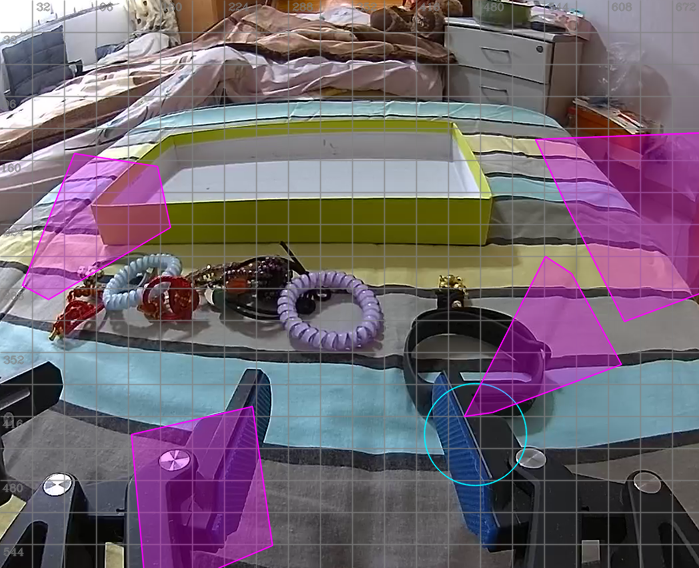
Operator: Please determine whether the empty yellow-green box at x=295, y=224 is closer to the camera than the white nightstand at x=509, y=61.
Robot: Yes
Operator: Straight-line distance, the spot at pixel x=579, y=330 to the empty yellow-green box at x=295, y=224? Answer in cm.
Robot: The estimated distance from the empty yellow-green box at x=295, y=224 to the spot at pixel x=579, y=330 is 17.8 centimetres.
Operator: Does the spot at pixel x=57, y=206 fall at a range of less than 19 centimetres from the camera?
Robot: No
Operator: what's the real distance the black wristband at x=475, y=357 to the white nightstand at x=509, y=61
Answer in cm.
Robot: The 3D distance between the black wristband at x=475, y=357 and the white nightstand at x=509, y=61 comes to 127.3 centimetres.
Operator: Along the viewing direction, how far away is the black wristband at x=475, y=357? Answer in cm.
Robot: The depth at the black wristband at x=475, y=357 is 18.8 centimetres.
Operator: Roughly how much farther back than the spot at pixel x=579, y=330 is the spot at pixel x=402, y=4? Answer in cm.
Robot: The spot at pixel x=402, y=4 is farther from the camera than the spot at pixel x=579, y=330 by 137.5 centimetres.
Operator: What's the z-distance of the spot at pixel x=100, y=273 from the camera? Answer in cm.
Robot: The camera sees the spot at pixel x=100, y=273 at a depth of 23.9 centimetres.
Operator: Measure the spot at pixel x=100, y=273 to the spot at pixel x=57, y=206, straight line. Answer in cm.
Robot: Going straight from the spot at pixel x=100, y=273 to the spot at pixel x=57, y=206 covers 16.4 centimetres.
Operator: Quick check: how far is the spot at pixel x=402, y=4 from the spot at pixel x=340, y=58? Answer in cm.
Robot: Measured in 3D, the distance from the spot at pixel x=402, y=4 to the spot at pixel x=340, y=58 is 80.1 centimetres.
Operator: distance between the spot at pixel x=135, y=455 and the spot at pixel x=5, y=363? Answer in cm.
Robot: The Euclidean distance from the spot at pixel x=135, y=455 to the spot at pixel x=5, y=363 measures 12.5 centimetres.
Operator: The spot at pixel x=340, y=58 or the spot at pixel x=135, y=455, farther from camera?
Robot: From the camera's viewpoint, the farther of the spot at pixel x=340, y=58 and the spot at pixel x=135, y=455 is the spot at pixel x=340, y=58.
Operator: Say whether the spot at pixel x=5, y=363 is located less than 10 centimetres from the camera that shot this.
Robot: No
